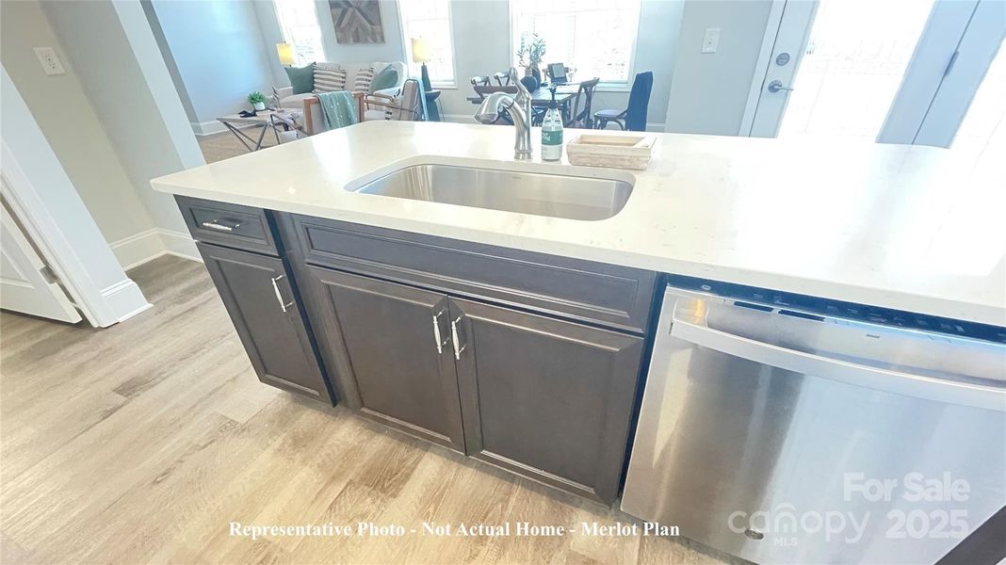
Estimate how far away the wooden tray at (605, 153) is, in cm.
118.5
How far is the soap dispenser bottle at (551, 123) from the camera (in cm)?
127.8
